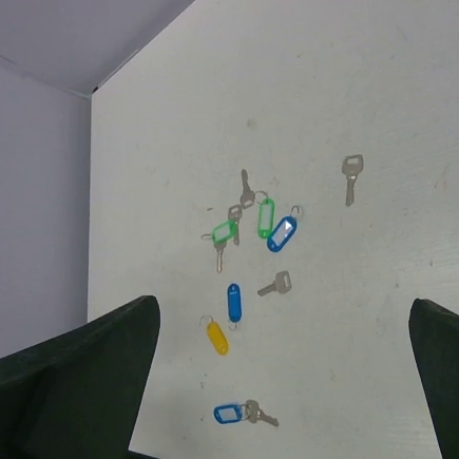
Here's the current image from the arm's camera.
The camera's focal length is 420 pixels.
Prompt: Across the image, toward the thin silver-grey key located at (234, 211), which way does the silver key located at (354, 164) need to go? Left or right?
Response: Left.

Prompt: If we drive the gripper forward 17 centimetres, do the fingertips stop short of the point where they'd be even with the thin silver-grey key located at (234, 211)? (Y/N)
Response: Y.

Prompt: After a forward step of 60 centimetres, would the gripper's fingertips sit short of the silver key located at (354, 164)? (Y/N)
Response: N.

